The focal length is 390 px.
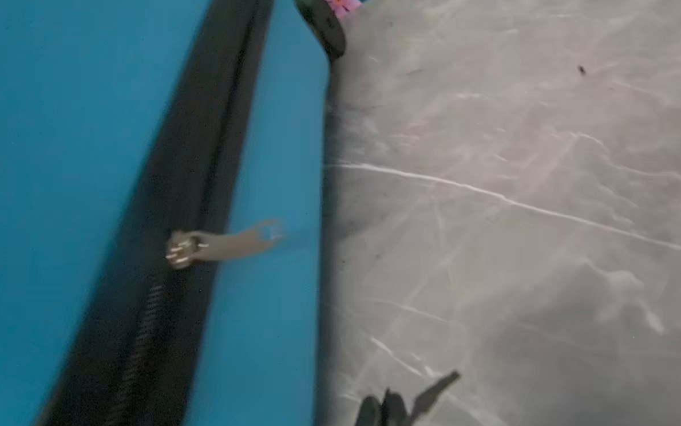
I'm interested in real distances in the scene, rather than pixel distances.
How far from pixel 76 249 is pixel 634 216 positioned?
19.7 cm

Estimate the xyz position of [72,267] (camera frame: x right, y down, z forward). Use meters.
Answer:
(-0.064, 0.012, 0.100)

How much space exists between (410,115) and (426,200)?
0.258 feet

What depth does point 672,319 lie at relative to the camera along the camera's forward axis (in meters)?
0.129

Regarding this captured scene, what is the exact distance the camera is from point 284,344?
0.163 metres

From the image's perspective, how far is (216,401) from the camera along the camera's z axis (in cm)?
12.5

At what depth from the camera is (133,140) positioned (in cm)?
12.3

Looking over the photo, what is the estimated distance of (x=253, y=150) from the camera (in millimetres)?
171

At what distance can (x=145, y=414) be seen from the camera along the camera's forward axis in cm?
10.4

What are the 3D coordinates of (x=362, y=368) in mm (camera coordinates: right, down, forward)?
(13, 72, 193)

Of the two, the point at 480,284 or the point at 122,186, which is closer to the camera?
the point at 122,186

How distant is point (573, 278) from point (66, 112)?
0.612 ft

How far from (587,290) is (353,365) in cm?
11.3

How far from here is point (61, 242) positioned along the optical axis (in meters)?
0.100

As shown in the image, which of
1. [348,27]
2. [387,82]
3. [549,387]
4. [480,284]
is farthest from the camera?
[348,27]

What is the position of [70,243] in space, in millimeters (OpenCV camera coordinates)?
(-65, 7, 102)

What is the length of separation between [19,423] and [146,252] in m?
0.041

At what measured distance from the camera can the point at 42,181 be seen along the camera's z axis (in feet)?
0.334

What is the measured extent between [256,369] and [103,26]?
0.119m

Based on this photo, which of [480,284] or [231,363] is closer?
[231,363]

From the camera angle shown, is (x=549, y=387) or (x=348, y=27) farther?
(x=348, y=27)

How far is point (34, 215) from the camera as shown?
0.099 m

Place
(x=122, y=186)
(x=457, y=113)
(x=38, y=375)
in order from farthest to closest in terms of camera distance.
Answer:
1. (x=457, y=113)
2. (x=122, y=186)
3. (x=38, y=375)
